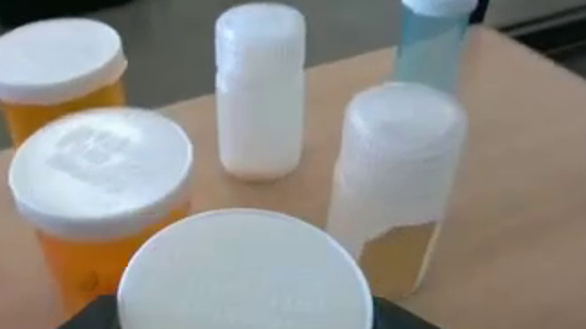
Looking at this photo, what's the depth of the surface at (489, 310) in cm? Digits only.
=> 19.0
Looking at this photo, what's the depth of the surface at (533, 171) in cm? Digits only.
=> 24.6
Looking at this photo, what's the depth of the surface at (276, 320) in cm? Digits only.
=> 9.3
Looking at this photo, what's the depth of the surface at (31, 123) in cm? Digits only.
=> 17.1
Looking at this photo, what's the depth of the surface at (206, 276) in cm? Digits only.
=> 9.8
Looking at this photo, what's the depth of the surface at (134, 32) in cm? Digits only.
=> 230.5
